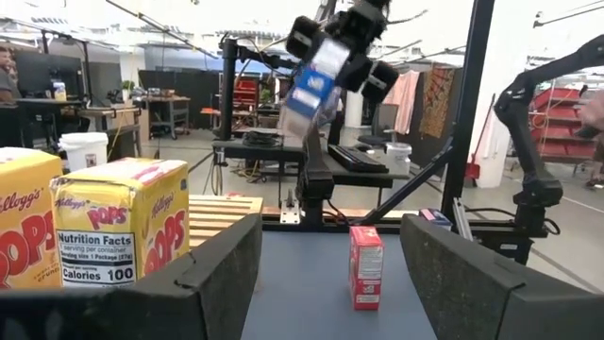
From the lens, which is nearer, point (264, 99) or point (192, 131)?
point (264, 99)

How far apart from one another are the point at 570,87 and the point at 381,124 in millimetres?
2735

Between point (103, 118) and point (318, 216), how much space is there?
14.578 ft

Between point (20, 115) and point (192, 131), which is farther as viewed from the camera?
point (192, 131)

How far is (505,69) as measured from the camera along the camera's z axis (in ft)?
12.49

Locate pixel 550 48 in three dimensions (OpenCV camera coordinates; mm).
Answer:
(3626, -1830, 4452)

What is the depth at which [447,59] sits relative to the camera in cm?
488.3

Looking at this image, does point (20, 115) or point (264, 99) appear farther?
point (264, 99)

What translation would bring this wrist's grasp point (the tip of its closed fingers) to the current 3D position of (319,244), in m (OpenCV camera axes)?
(0.025, 0.147, 0.607)

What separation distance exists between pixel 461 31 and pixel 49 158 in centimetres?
565.0

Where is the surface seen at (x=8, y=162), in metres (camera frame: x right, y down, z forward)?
(-0.162, -0.006, 0.166)

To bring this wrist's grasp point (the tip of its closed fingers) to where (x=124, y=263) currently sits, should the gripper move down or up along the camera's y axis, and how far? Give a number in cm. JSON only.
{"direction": "down", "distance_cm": 2.3}

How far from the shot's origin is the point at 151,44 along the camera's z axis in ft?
16.26

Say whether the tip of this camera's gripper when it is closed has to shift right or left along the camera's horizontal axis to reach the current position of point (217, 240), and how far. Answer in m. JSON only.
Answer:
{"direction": "left", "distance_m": 0.034}

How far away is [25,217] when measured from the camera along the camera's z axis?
17.2 cm

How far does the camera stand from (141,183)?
14.7 centimetres

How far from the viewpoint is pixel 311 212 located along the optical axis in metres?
0.79

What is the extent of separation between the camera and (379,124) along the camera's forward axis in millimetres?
5350

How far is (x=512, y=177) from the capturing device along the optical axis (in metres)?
4.88

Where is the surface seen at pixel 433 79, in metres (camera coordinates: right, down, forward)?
(1.969, -1.419, 4.636)

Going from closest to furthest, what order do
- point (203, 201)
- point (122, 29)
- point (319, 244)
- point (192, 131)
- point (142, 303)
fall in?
point (142, 303), point (203, 201), point (319, 244), point (122, 29), point (192, 131)

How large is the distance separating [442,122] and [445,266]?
474.8cm

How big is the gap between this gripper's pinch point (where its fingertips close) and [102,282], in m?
0.11

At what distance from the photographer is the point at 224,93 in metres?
1.22

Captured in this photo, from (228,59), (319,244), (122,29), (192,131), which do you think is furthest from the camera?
(192,131)

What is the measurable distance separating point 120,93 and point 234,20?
7.148 feet

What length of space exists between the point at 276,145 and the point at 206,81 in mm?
4791
